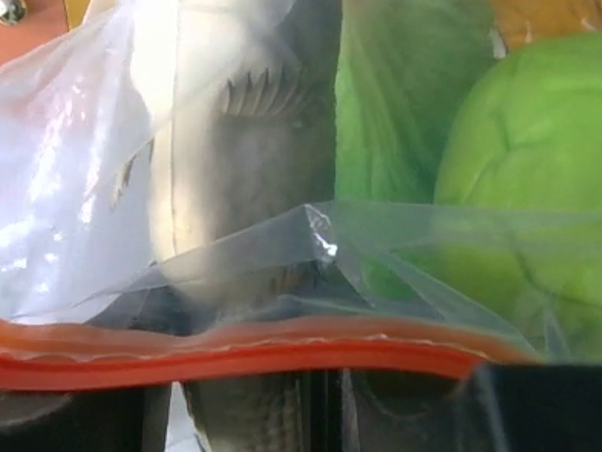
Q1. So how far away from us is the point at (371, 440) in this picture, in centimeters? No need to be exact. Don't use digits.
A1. Eight centimetres

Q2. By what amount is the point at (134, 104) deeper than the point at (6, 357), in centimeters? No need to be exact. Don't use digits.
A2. Three centimetres

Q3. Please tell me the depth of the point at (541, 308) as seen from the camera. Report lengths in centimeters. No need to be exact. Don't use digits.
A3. Sixteen centimetres

